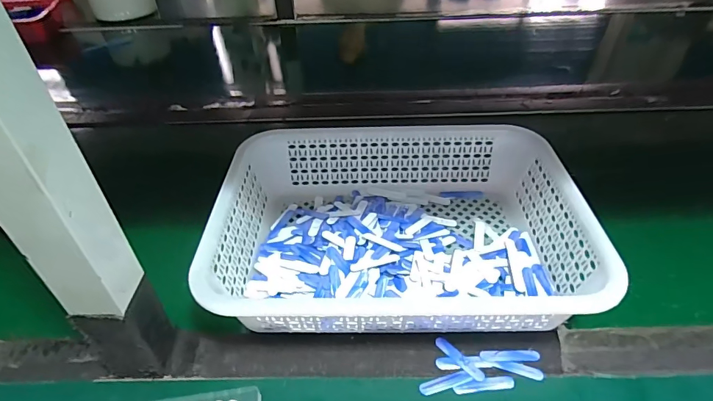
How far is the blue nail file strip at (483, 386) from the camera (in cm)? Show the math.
Endpoints: (452, 388), (514, 381)
Real size ~ 5.2 cm
Apparent size = sqrt((514 - 452)**2 + (388 - 381)**2) = 62 px
Focal length ~ 420 px
Distance = focal length * real size / apparent size = 420 * 5.2 / 62 = 35.2 cm
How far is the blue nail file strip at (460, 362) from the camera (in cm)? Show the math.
Endpoints: (436, 338), (482, 380)
Real size ~ 5.4 cm
Apparent size = sqrt((482 - 436)**2 + (380 - 338)**2) = 62 px
Distance = focal length * real size / apparent size = 420 * 5.4 / 62 = 36.6 cm
